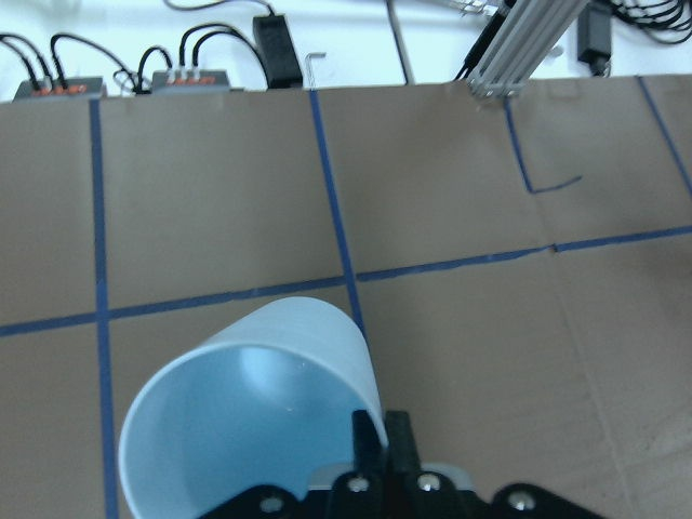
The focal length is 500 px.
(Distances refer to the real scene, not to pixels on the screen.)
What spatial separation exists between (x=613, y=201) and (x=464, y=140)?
0.21 meters

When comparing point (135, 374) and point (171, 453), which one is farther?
point (135, 374)

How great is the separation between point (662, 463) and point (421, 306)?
0.994ft

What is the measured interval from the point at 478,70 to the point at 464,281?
0.882ft

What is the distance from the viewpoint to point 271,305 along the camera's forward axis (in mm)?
204

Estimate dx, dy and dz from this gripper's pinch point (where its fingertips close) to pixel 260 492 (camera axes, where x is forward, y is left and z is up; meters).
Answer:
(-0.054, 0.031, 0.009)

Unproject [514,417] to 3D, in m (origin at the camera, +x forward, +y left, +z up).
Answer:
(0.510, -0.168, -0.159)

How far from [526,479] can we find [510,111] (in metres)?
0.44

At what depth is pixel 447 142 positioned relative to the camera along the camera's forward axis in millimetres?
615

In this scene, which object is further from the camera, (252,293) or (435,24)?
(435,24)

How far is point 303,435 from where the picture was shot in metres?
0.20

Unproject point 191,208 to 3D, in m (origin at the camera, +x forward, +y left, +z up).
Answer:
(0.519, 0.162, 0.055)

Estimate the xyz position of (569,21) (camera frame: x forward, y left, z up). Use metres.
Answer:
(0.539, -0.238, 0.259)

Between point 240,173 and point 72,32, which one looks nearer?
point 240,173

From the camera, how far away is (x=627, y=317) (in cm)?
58.1

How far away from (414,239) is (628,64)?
0.58 m

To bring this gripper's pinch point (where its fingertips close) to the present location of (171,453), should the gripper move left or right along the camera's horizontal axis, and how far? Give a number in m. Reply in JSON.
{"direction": "left", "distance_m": 0.071}

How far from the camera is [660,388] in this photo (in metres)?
0.56

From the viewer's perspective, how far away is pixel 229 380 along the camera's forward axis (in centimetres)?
20.2

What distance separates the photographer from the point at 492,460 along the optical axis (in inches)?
19.33

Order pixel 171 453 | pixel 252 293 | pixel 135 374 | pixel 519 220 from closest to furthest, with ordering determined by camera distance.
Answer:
pixel 171 453 < pixel 135 374 < pixel 252 293 < pixel 519 220

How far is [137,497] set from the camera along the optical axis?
0.15 meters

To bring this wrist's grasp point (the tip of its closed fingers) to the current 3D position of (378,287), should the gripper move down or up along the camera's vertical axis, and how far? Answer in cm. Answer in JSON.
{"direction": "up", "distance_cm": 3.1}

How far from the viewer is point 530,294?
565 millimetres

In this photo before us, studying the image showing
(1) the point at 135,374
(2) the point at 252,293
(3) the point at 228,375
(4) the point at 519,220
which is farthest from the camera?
(4) the point at 519,220

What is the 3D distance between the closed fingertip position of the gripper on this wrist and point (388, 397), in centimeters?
34.1

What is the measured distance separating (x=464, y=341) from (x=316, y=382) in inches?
13.59
